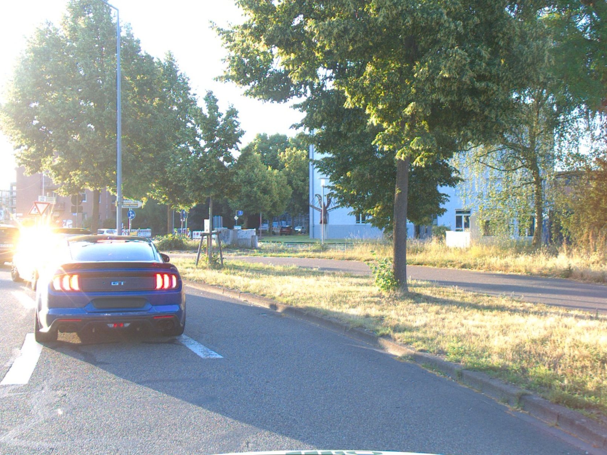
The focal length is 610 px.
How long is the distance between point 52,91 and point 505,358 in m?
24.6

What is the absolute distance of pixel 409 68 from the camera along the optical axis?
1046cm

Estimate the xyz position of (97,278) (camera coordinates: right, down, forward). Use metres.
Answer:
(-2.45, 0.58, 7.27)

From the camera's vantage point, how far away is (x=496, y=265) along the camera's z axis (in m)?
18.9

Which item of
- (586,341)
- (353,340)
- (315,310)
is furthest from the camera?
(315,310)

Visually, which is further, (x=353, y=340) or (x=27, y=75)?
(x=27, y=75)

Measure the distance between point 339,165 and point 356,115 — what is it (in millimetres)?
12336

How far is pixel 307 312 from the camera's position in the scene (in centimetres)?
1060

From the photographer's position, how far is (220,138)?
20512 mm

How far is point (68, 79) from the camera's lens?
85.0 ft

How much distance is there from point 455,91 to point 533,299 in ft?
14.3

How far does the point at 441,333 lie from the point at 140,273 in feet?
12.5

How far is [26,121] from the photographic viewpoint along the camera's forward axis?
25988 mm

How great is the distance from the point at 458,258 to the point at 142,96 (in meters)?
16.0

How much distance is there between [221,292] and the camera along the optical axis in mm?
13755

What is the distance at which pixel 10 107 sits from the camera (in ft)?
82.8

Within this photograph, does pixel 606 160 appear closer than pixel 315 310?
No

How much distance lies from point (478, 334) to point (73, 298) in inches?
195

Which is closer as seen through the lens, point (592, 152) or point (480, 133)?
point (480, 133)

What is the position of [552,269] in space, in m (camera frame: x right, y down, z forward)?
(6.89, 1.11, 16.94)

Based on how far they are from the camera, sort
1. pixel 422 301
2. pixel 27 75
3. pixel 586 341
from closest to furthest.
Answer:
pixel 586 341 → pixel 422 301 → pixel 27 75

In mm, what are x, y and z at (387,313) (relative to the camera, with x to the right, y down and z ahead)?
(1306, 1269, 9507)

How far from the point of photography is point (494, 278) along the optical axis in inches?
616
